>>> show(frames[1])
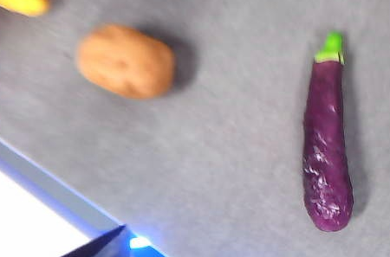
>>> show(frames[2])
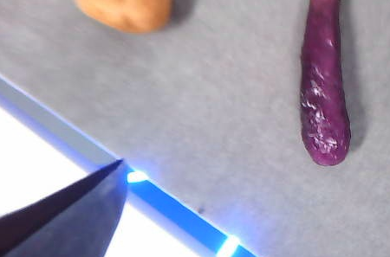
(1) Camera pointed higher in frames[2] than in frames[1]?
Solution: no
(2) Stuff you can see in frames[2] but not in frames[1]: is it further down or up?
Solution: down
